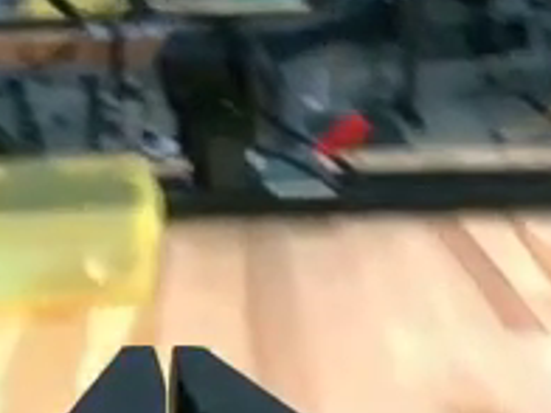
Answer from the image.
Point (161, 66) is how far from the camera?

Roughly 71.7 cm.

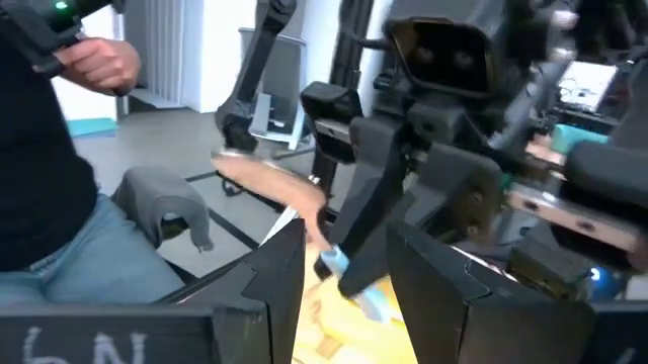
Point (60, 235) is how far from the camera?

Roughly 62.0 cm.

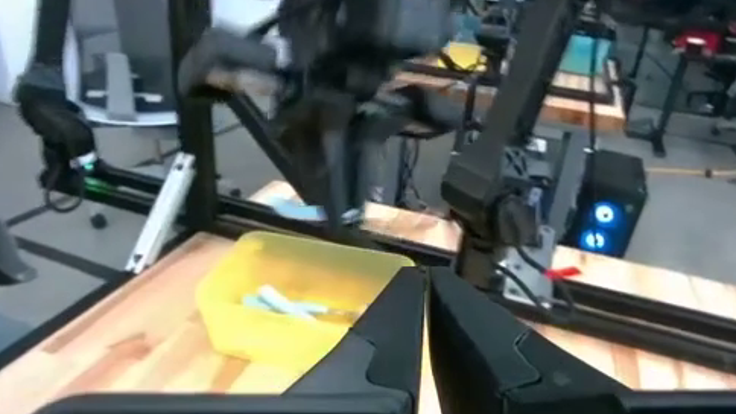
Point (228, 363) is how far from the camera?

Roughly 45.6 cm.

